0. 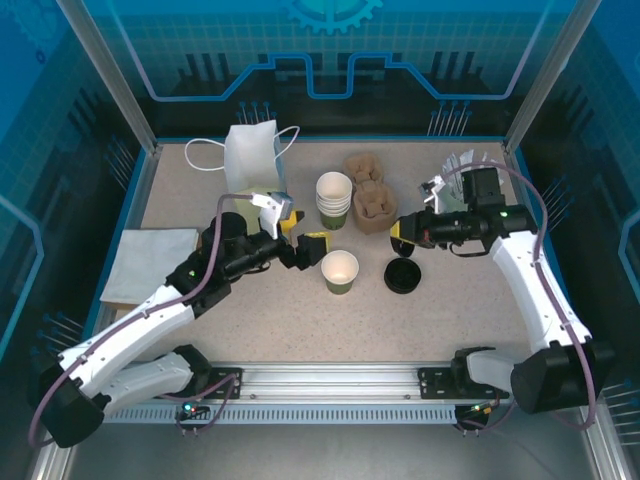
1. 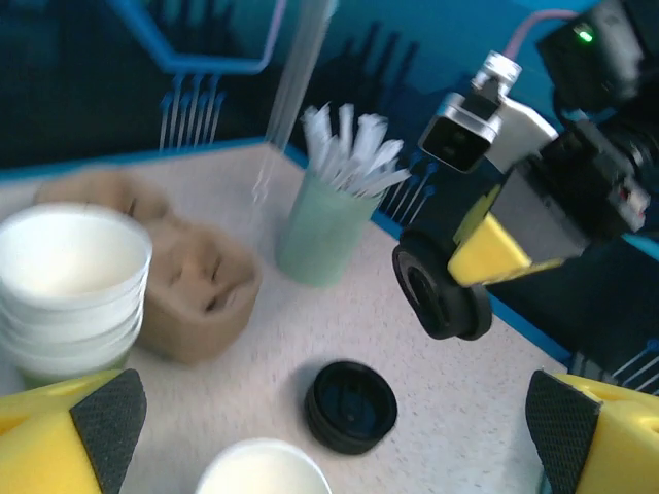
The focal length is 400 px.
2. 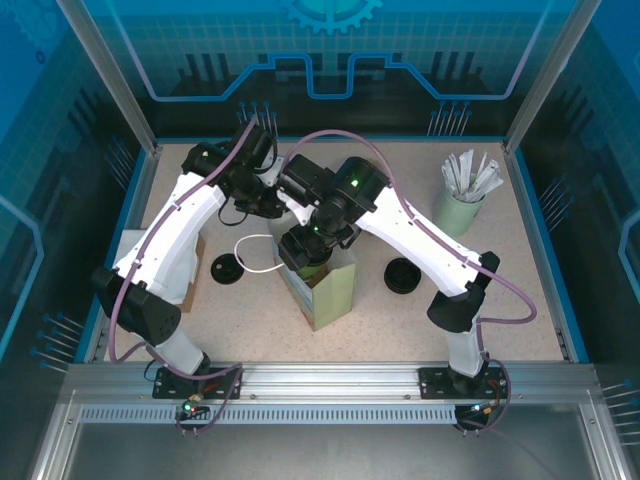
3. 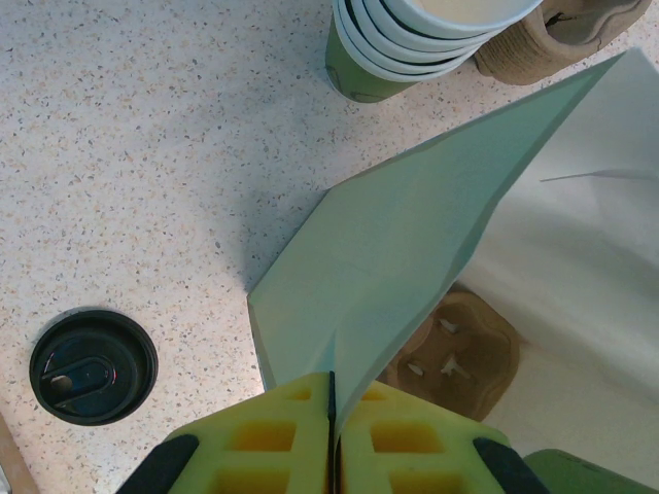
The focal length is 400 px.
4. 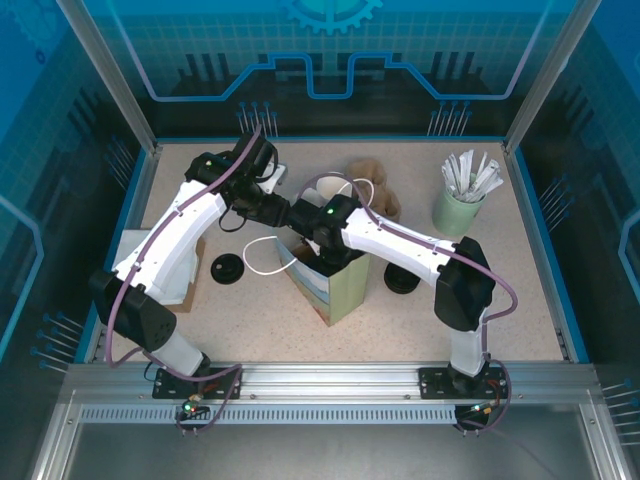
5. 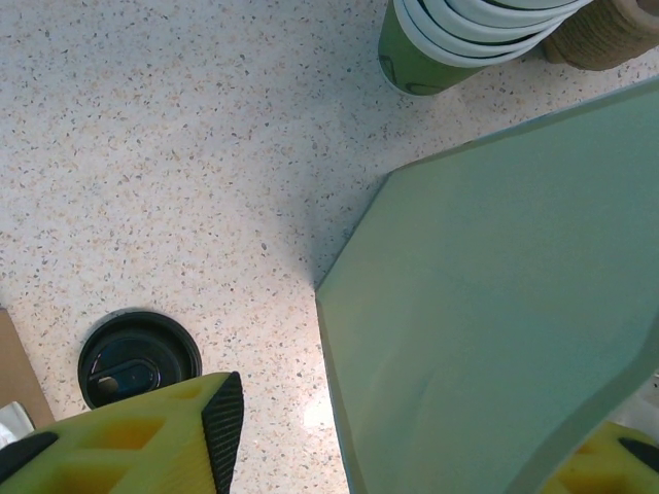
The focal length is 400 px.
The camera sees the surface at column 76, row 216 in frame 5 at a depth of 29 cm.
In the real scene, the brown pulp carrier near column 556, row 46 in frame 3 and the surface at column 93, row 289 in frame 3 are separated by 36 cm, point to point.
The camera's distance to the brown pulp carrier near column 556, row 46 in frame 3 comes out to 25 cm.
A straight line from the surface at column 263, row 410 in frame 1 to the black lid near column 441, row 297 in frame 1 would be 25 cm long.
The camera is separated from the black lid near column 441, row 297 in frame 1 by 24 cm.
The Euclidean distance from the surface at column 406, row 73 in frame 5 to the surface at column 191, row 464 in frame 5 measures 25 cm.
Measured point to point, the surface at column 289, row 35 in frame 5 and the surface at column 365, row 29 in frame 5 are 6 cm apart.
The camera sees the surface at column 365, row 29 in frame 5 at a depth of 30 cm.
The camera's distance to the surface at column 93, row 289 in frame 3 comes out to 31 cm.
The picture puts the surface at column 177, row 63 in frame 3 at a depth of 30 cm.
